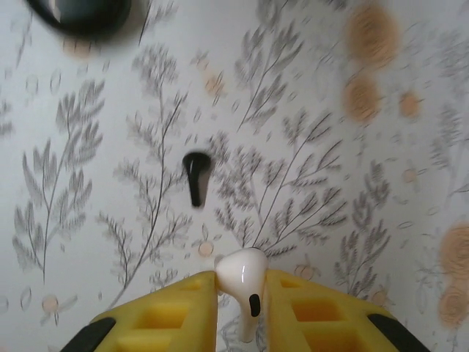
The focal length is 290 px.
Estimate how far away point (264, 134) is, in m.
0.176
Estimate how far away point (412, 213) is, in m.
0.203
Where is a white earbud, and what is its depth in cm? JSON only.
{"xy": [239, 270], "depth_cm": 8.5}
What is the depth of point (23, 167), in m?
0.149
